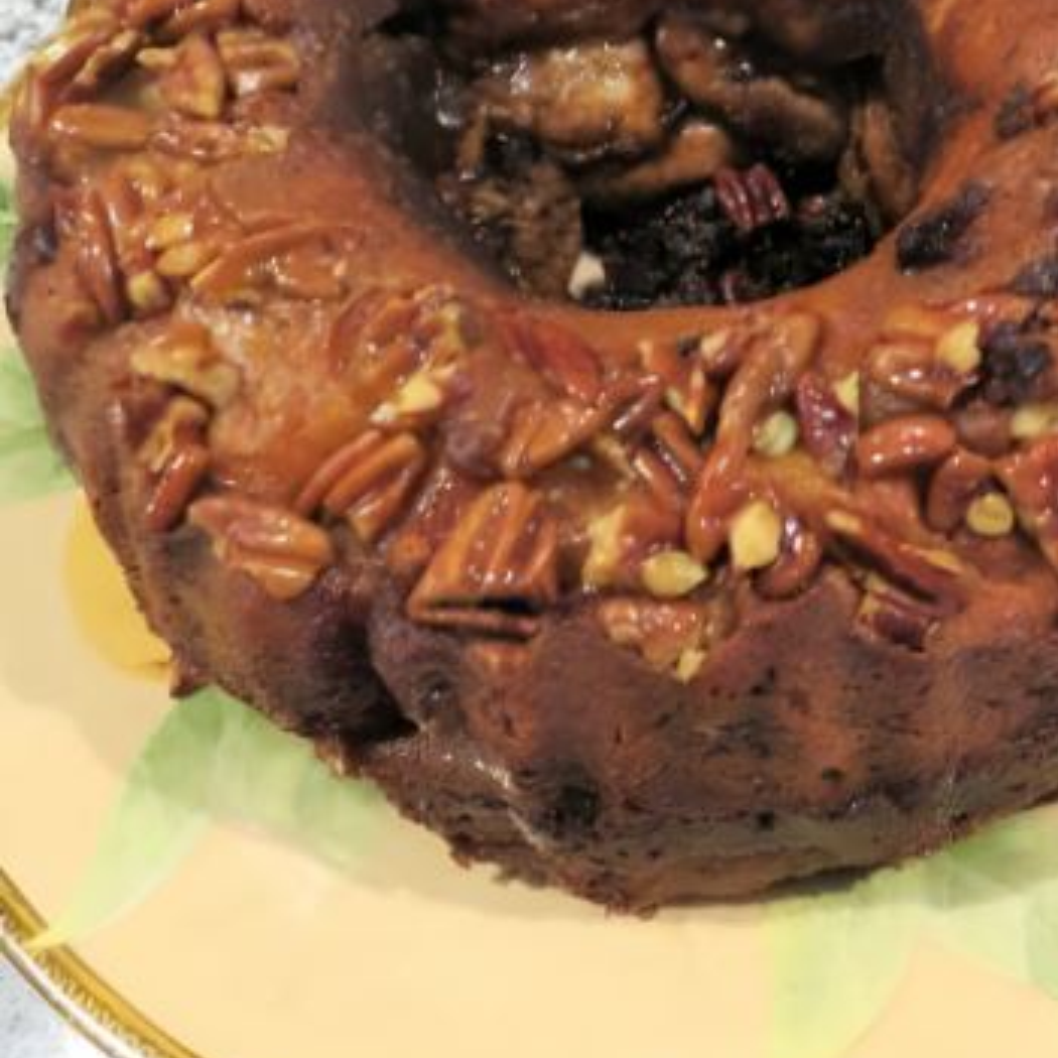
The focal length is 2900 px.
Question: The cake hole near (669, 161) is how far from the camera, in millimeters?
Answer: It's roughly 519 millimeters from the lens.

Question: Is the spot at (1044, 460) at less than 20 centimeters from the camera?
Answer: No

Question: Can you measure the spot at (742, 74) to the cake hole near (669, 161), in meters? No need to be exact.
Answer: 0.02 meters or so.

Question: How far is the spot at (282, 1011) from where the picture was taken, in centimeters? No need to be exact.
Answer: About 43 centimeters from the camera.

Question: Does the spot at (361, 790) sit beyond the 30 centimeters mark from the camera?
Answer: Yes

